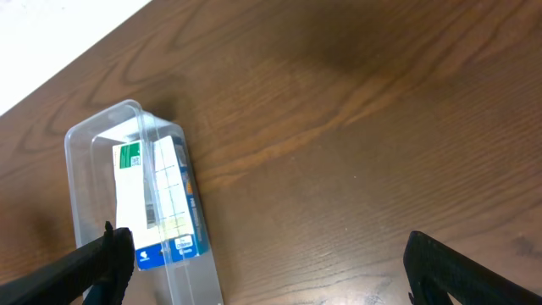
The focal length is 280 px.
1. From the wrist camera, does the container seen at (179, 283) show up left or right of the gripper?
left
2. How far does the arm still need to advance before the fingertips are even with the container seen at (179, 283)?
roughly 165 mm
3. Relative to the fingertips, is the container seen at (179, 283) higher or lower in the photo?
lower
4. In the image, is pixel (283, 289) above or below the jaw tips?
below
